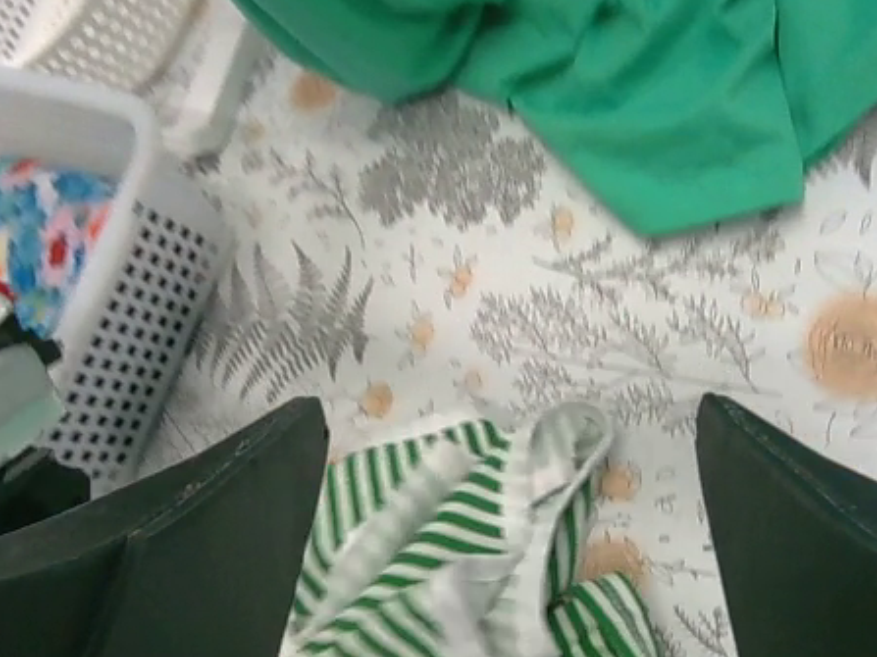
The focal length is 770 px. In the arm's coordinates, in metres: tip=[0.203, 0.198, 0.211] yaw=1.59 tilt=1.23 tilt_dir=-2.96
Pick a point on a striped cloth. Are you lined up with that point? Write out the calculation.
Striped cloth: at (452, 652)
Where the gripper would land if lowered straight down: (722, 501)
Gap right in the picture ≈ -0.106 m
Gap up in the picture ≈ -0.060 m
Picture right, in the arm's axes = (cos(yaw), sin(yaw)) = (cos(1.59), sin(1.59)) = (-0.019, 1.000)
Picture up, in the arm's axes = (-sin(yaw), cos(yaw)) = (-1.000, -0.019)
Move = gap right * picture right + gap up * picture up = -0.106 * (-0.019, 1.000) + (-0.060) * (-1.000, -0.019) = (0.062, -0.105) m
Target = tip + move = (0.203, 0.198) + (0.062, -0.105) = (0.265, 0.093) m
Distance to move = sqrt(0.062^2 + (-0.105)^2) = 0.122 m
Lined up (within 0.02 m)? 0.122 >= 0.02, so no
